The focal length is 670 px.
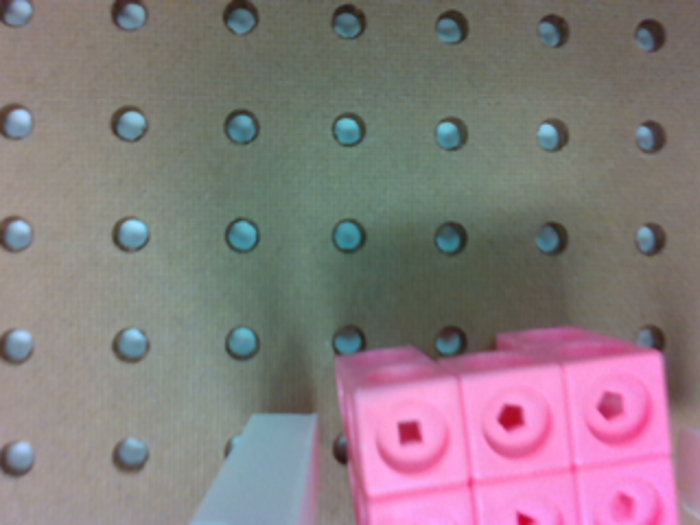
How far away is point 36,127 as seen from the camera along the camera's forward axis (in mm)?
143

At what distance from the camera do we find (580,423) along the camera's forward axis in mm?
118

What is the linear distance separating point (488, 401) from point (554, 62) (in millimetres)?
83

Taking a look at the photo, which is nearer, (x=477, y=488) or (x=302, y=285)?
(x=477, y=488)

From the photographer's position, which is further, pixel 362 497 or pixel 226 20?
pixel 226 20

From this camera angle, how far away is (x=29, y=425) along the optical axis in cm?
14.4

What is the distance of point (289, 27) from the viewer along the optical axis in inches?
5.84

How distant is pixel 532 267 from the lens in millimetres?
155

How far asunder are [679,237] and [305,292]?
0.292ft

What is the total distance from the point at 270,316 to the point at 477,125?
0.209 feet

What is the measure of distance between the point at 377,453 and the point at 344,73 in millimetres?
83

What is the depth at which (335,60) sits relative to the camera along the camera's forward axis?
150 millimetres

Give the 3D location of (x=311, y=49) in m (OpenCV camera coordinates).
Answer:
(-0.009, -0.047, 0.149)

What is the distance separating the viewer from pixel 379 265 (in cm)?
15.1

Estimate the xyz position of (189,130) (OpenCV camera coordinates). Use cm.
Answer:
(-3.5, -2.9, 14.7)

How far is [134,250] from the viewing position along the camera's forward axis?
14.6 centimetres

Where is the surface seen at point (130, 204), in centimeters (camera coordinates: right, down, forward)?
(-4.8, -1.2, 14.5)

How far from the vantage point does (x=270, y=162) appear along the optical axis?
5.84 inches

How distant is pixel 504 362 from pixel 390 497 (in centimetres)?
3.2

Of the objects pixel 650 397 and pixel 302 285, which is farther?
pixel 302 285

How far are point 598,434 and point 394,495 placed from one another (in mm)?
38
